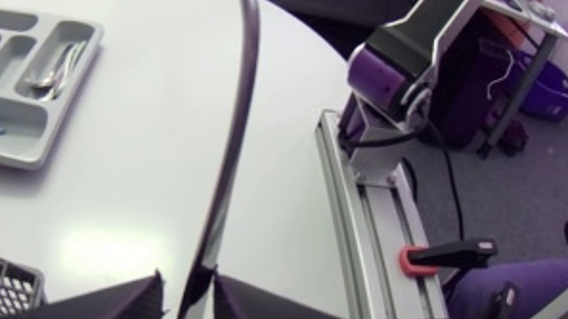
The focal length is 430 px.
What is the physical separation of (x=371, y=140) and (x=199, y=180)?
0.599 feet

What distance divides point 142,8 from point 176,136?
0.330 meters

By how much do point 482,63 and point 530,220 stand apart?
72.8cm

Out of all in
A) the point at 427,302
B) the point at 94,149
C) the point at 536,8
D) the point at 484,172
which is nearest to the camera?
the point at 427,302

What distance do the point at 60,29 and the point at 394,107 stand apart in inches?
18.38

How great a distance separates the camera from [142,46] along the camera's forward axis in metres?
0.601

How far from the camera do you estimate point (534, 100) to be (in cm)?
232.9

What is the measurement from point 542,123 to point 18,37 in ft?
9.353

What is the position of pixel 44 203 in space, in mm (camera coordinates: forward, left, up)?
(371, 229, -43)

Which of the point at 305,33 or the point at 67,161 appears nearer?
the point at 67,161

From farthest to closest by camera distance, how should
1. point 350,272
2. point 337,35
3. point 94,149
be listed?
point 337,35
point 94,149
point 350,272

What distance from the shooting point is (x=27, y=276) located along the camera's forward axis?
20.7cm

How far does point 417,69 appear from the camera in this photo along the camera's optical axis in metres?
0.399

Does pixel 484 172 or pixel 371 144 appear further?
pixel 484 172

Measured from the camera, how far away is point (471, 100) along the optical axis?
1.735 metres

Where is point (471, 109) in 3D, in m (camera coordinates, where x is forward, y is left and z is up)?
(1.773, -0.830, 0.216)

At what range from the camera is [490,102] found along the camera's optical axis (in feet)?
5.754

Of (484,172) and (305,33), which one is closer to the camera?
(305,33)

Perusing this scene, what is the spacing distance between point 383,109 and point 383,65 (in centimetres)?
4.3

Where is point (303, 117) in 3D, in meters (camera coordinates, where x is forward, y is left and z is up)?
(0.573, -0.026, 0.055)

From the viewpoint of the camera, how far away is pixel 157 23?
66.1 centimetres

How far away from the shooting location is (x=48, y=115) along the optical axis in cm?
41.2

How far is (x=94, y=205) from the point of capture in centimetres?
38.7
